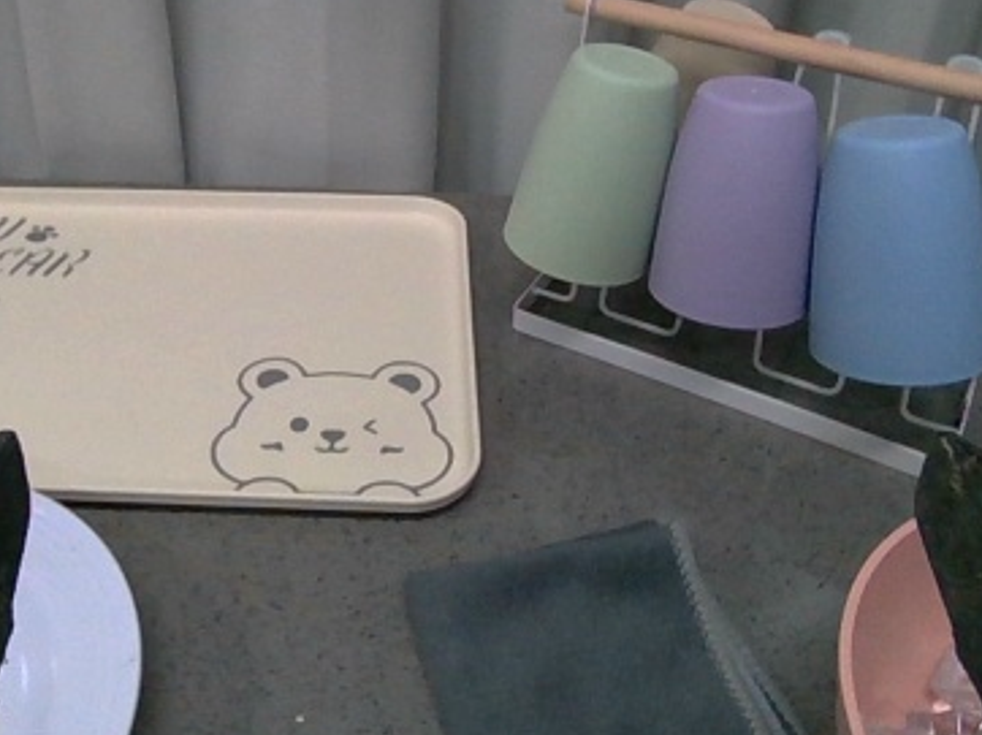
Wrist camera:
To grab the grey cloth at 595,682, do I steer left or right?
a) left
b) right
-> b) right
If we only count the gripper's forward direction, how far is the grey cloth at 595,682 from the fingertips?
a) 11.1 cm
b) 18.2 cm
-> b) 18.2 cm
